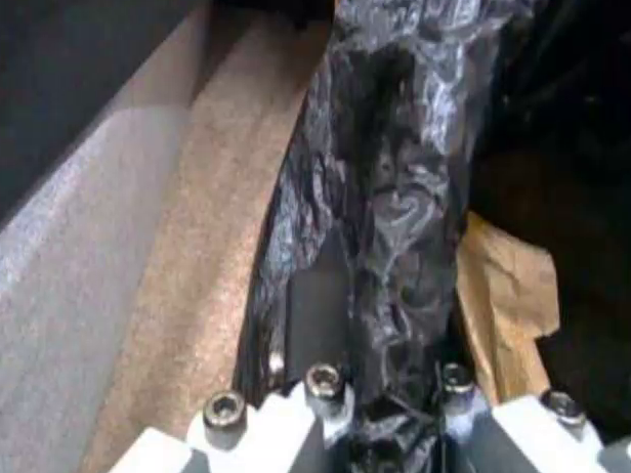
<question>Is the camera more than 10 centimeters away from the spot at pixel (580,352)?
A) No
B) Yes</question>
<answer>B</answer>
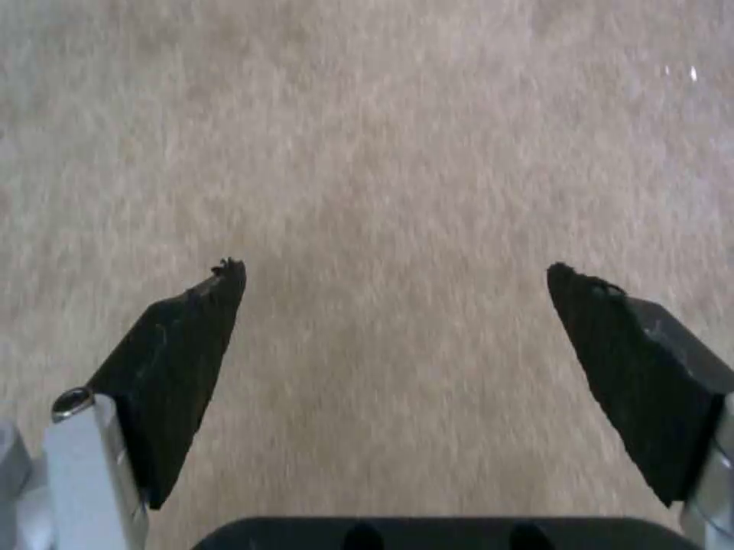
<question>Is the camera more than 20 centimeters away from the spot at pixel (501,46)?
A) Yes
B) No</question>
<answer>A</answer>
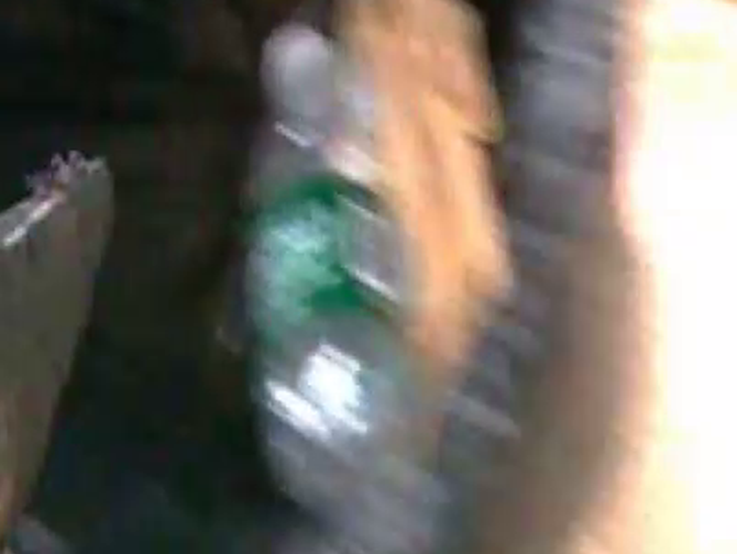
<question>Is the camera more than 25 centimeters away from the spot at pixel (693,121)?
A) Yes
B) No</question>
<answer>A</answer>
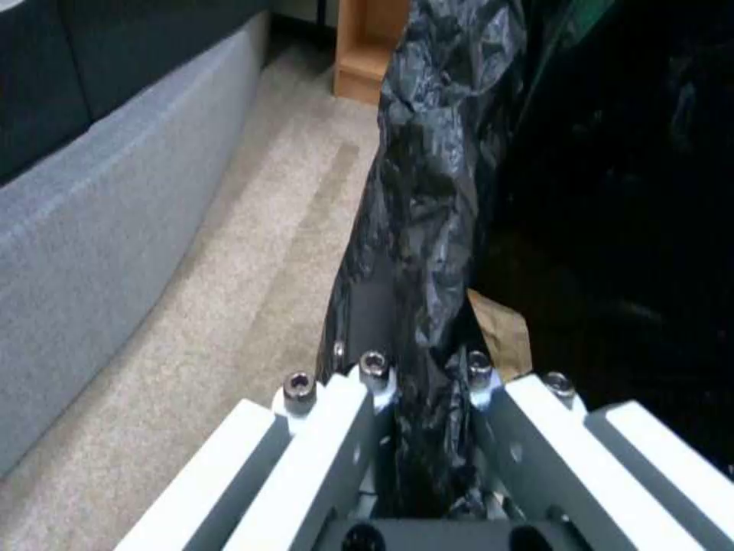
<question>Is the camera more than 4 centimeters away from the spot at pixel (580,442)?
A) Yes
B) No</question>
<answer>A</answer>
